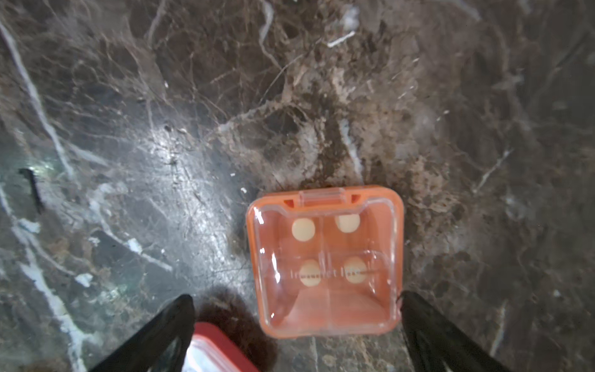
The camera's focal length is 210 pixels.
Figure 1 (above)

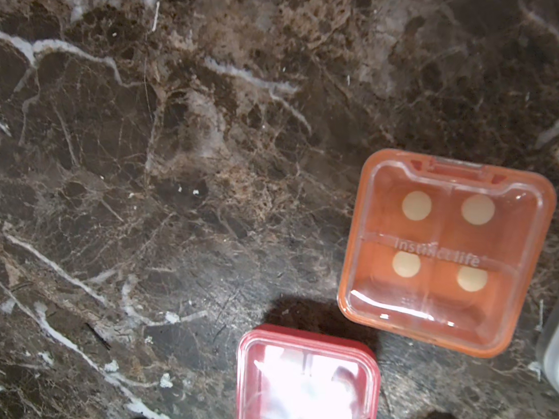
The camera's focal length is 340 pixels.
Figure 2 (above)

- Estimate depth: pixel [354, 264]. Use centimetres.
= 14.0
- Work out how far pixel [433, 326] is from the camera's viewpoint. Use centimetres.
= 13.6
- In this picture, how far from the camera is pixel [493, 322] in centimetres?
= 12.9
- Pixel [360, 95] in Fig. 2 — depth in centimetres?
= 15.0
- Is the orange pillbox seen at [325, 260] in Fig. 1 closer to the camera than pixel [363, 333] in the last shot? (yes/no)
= Yes.
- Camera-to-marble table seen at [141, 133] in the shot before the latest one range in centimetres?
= 10.5
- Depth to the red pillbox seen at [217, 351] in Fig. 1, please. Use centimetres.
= 11.1
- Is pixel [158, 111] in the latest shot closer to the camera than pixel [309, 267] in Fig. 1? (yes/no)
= No.
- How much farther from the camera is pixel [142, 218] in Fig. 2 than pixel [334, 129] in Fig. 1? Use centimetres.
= 8.8
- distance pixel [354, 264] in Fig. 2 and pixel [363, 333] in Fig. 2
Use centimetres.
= 4.2
